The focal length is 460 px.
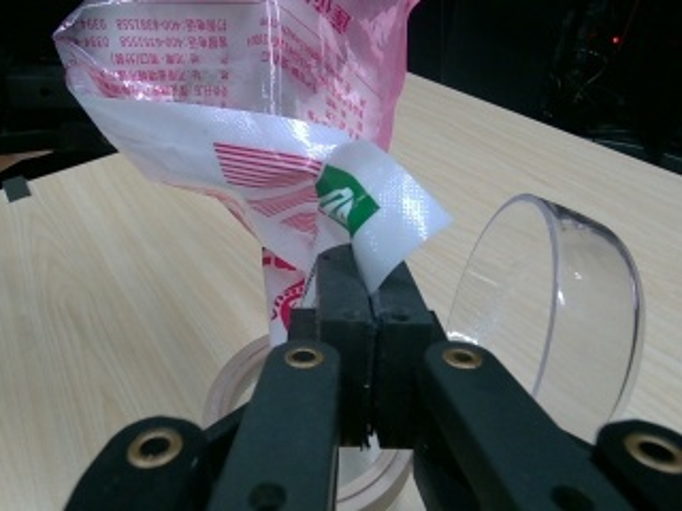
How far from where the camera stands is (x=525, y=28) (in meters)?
1.427

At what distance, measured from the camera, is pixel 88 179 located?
1.519ft

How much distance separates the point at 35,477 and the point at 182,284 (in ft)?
0.508

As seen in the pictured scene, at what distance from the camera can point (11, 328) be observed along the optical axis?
315mm

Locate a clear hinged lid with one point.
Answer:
[553,309]

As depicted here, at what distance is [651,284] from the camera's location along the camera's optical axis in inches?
13.86

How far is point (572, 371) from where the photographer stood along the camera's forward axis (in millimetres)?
94

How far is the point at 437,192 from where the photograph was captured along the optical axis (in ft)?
1.454

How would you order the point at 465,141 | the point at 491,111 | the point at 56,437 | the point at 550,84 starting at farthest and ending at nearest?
the point at 550,84, the point at 491,111, the point at 465,141, the point at 56,437

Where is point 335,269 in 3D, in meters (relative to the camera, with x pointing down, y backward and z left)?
(0.003, -0.103, 0.001)

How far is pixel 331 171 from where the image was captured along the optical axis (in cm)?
10.2

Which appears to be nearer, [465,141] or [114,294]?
[114,294]

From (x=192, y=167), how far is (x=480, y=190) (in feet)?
1.235

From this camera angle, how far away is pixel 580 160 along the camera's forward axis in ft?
1.603

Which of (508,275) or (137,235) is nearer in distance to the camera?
(508,275)

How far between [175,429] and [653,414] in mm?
299

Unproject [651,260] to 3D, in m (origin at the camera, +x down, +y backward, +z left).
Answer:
(0.004, -0.371, -0.241)

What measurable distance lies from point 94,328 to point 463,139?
1.362ft
